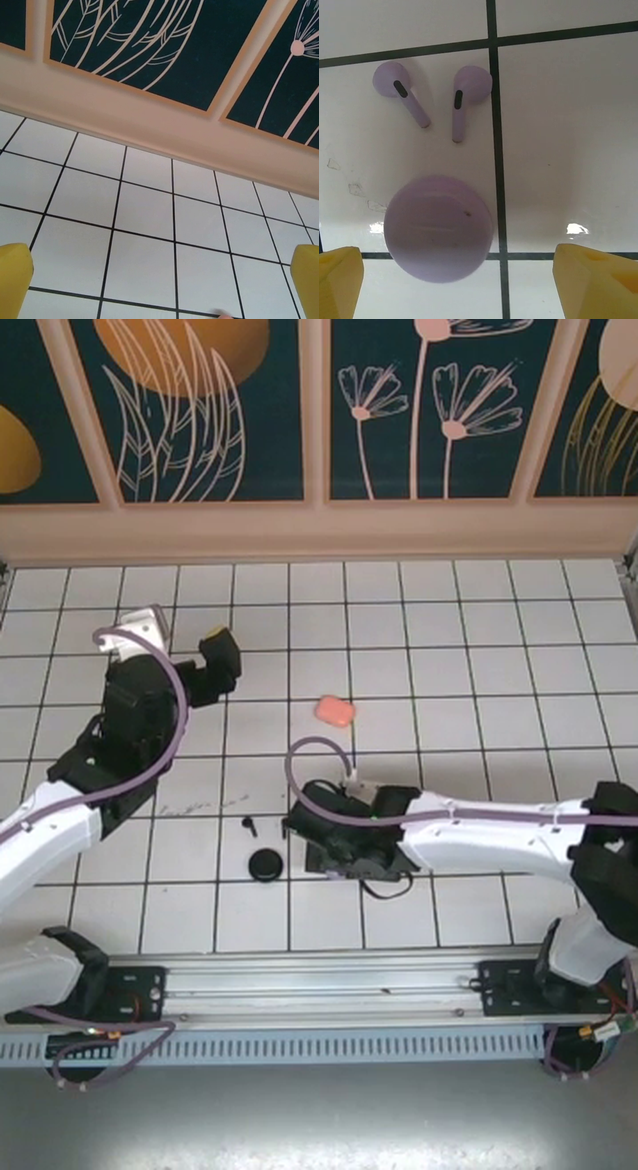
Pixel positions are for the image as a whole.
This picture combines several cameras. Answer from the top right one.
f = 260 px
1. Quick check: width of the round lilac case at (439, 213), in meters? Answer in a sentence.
The round lilac case at (439, 213) is approximately 0.049 meters in width.
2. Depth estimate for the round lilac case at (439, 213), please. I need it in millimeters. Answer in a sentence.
Looking through the camera, the round lilac case at (439, 213) is about 111 millimeters away.
